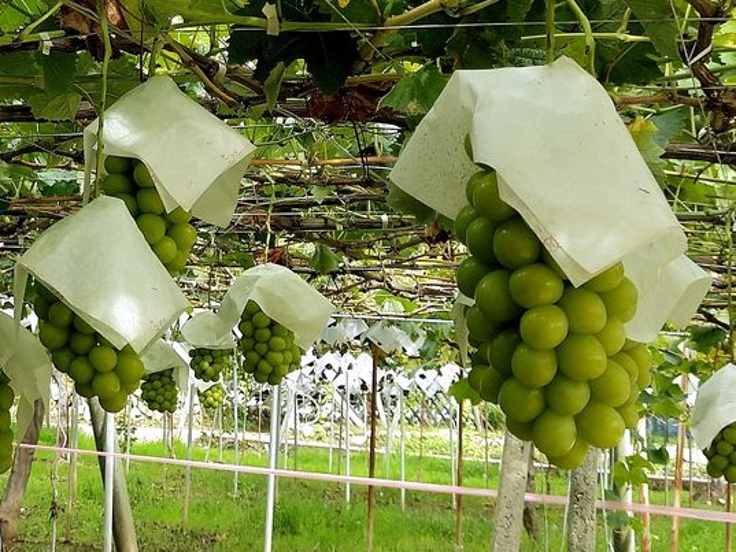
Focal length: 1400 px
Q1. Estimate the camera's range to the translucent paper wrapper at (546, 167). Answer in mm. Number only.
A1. 853

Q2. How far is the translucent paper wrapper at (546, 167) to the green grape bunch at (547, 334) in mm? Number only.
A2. 102

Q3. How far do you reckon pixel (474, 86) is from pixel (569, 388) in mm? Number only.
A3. 204

